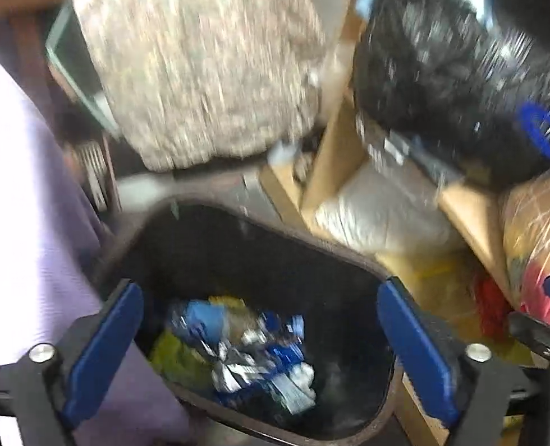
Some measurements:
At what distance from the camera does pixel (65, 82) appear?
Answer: 54.6 cm
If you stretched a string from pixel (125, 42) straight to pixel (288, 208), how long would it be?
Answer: 62.6 cm
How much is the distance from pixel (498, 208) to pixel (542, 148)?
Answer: 22.4 cm
